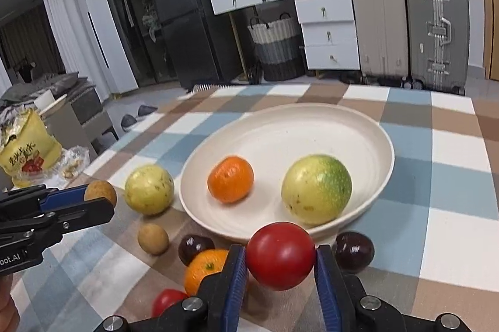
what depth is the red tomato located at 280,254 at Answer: 11.0 centimetres.
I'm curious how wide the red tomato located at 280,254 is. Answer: 3.1 centimetres.
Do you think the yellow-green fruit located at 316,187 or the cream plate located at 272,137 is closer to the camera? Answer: The yellow-green fruit.
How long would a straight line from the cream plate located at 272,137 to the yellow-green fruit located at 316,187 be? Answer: 15.4 centimetres.
